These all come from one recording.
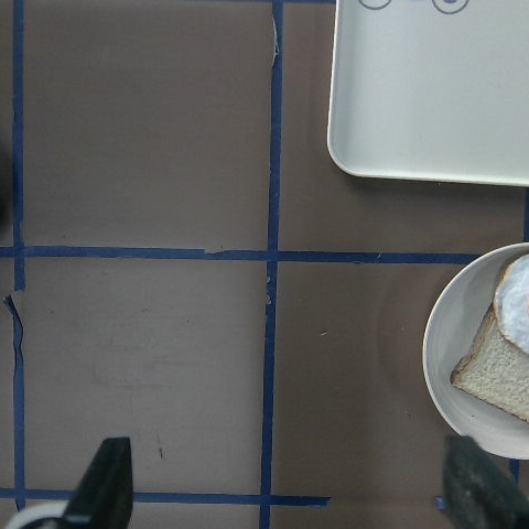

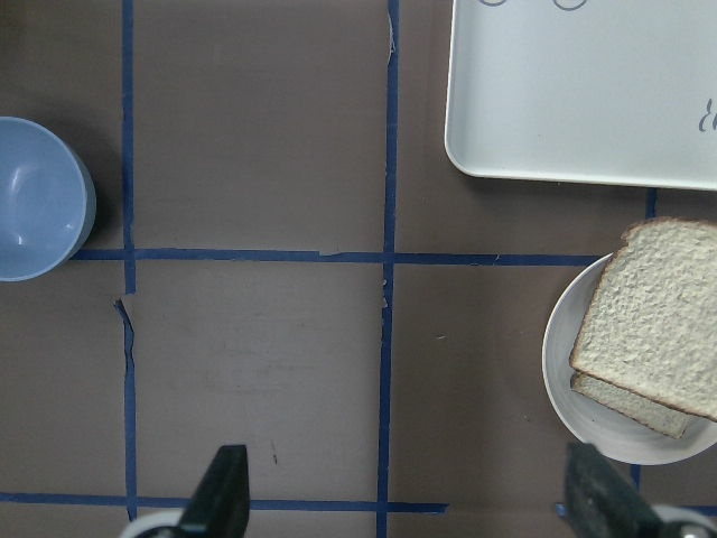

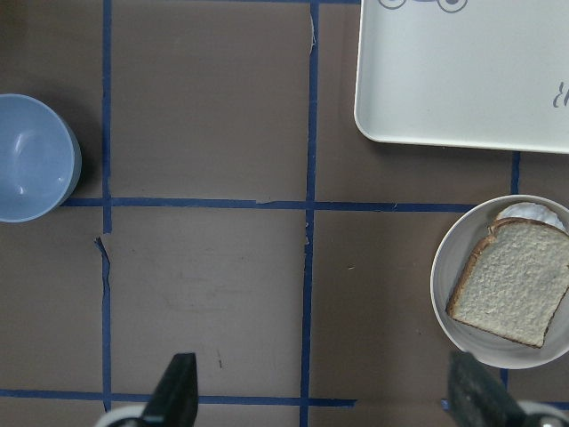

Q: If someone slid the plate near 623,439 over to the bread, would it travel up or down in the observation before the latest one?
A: Up
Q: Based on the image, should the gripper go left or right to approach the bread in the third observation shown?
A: Right
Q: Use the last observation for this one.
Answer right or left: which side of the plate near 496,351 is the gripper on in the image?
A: Left
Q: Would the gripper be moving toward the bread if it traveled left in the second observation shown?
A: No
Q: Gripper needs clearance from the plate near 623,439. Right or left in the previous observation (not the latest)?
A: Left
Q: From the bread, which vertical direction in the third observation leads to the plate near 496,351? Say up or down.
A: Down
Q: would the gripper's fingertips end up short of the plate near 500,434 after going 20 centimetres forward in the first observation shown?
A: Yes
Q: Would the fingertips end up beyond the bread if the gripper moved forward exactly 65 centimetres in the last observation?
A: Yes
